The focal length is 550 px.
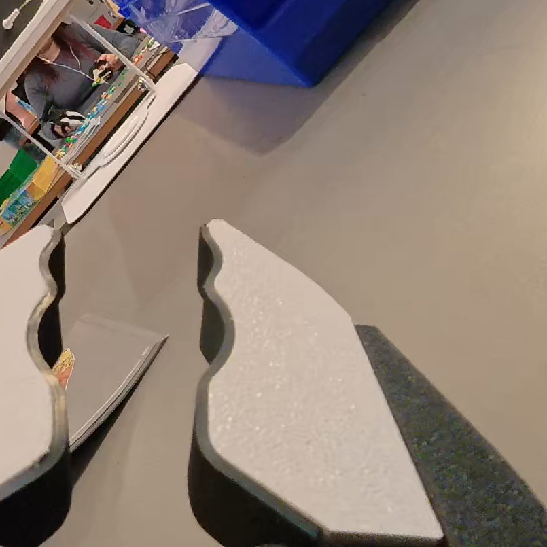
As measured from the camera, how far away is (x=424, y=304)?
17.7 cm

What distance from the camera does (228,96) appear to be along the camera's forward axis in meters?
0.447

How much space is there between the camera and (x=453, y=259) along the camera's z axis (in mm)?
182

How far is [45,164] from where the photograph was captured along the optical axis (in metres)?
1.796

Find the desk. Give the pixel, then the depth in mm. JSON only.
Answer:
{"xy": [541, 254], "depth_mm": 164}

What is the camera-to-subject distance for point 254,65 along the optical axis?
1.199ft

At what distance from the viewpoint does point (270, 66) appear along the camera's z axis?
1.132ft

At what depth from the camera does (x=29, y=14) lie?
568mm

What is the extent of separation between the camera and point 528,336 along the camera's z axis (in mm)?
150
